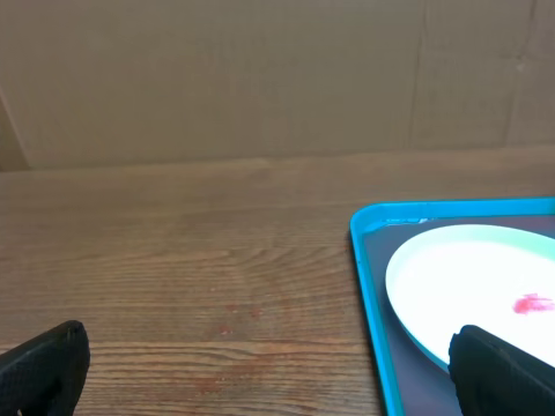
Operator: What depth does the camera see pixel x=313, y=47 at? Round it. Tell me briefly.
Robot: Looking through the camera, pixel x=313, y=47 is about 54 cm away.
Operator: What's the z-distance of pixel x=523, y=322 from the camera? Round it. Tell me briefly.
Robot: The distance between the lens and pixel x=523, y=322 is 29 cm.
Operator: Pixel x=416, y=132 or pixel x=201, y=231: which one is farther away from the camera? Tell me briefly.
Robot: As for pixel x=416, y=132 and pixel x=201, y=231, the farther away is pixel x=416, y=132.
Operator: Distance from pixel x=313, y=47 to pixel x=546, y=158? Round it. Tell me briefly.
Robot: The direct distance between pixel x=546, y=158 and pixel x=313, y=47 works out to 37 cm.
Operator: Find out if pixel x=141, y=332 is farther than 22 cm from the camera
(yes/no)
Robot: Yes
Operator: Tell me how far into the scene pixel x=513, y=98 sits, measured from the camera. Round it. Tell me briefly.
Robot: Along the camera's viewing axis, pixel x=513, y=98 is 56 cm out.
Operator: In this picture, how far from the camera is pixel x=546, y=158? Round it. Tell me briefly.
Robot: Relative to the camera, pixel x=546, y=158 sits at a depth of 53 cm.
